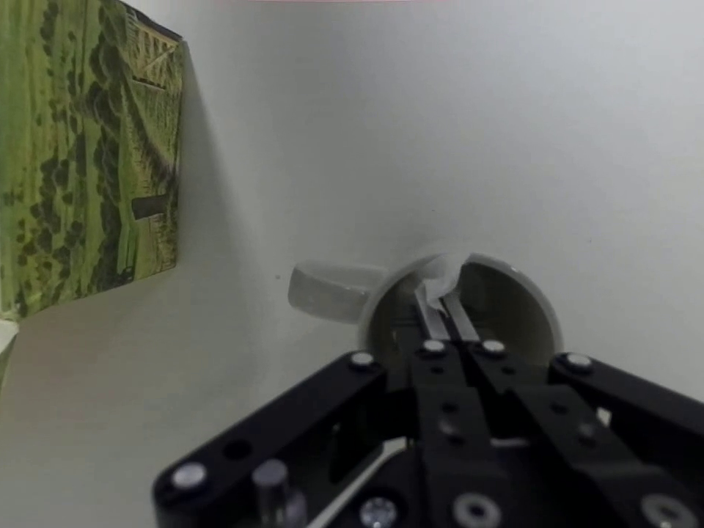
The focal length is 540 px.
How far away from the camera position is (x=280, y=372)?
0.33m

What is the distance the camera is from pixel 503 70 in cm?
27.4

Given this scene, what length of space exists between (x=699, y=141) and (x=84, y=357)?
1.230ft

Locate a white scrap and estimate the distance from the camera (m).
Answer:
(444, 276), 0.170 m

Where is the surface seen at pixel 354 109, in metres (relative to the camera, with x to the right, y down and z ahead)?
(0.001, -0.084, 0.290)

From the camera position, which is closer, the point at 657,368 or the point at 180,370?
the point at 657,368

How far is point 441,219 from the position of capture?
0.962 ft

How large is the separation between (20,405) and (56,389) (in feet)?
0.11

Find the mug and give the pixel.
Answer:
[510, 303]

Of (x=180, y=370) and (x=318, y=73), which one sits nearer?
(x=318, y=73)

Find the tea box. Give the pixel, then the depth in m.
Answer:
(93,157), 0.232 m

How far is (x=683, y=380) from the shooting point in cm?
28.7

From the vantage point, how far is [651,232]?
0.28 metres

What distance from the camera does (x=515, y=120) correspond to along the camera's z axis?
0.28m

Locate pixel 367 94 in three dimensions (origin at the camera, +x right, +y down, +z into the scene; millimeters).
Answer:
(8, -91, 287)

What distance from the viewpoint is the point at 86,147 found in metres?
0.23

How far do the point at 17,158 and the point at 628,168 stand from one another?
27.3 cm

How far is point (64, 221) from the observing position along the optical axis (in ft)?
0.71

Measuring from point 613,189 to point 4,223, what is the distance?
0.27m
